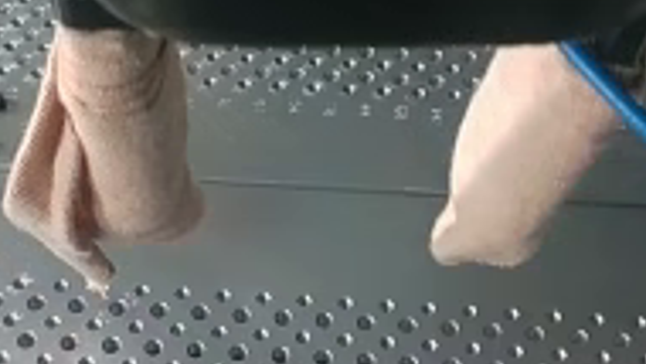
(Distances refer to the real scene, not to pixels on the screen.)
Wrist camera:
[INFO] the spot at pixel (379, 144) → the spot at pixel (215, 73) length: 0.107 m
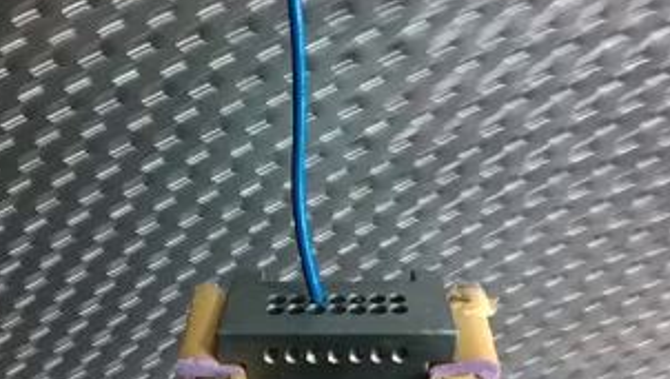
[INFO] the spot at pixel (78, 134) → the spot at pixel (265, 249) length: 0.093 m
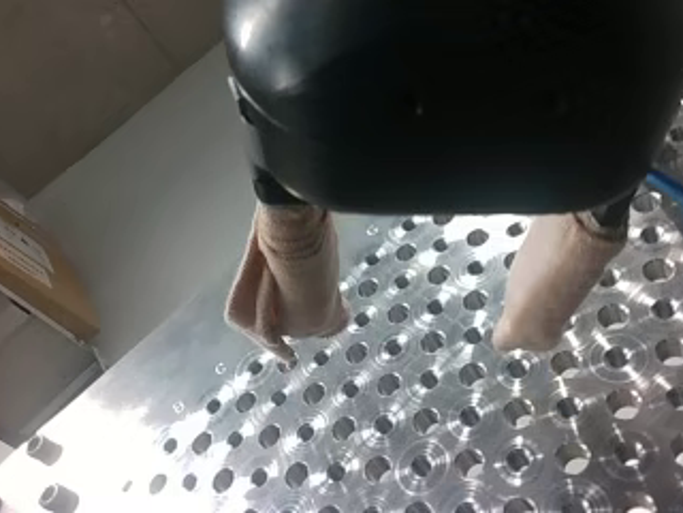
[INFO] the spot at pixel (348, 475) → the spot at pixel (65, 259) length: 1.702 m
